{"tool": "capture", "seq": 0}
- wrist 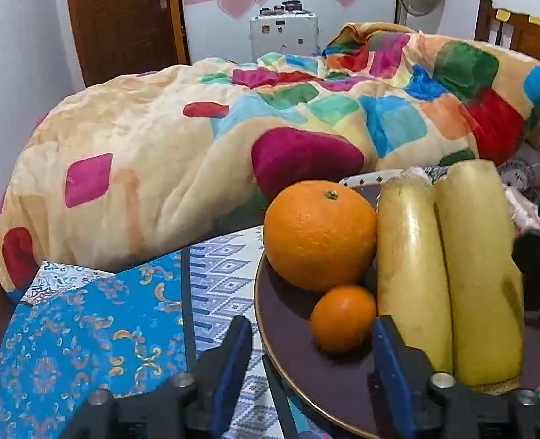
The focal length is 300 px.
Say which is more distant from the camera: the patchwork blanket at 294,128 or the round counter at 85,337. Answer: That's the patchwork blanket.
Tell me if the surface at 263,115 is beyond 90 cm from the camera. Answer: No.
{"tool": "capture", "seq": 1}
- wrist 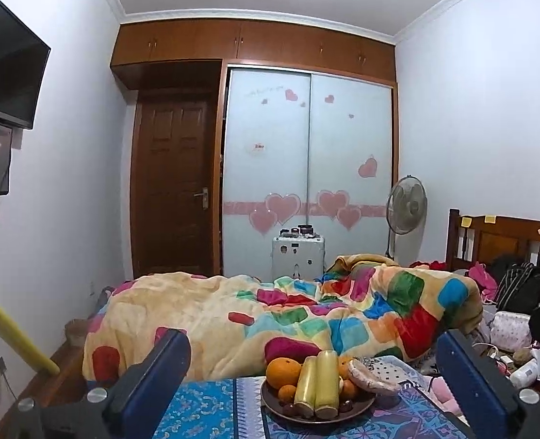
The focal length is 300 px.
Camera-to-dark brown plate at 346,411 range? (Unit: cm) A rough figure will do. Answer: I'd estimate 38 cm.
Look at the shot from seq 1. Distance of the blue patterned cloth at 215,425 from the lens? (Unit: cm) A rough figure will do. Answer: 37 cm or so.
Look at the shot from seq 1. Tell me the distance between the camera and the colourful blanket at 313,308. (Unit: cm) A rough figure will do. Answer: Somewhere near 100 cm.
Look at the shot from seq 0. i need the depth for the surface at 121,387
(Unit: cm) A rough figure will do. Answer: Maybe 14 cm.
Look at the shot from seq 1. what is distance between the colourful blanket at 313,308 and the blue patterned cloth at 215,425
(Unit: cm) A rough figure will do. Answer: Around 67 cm, point to point.
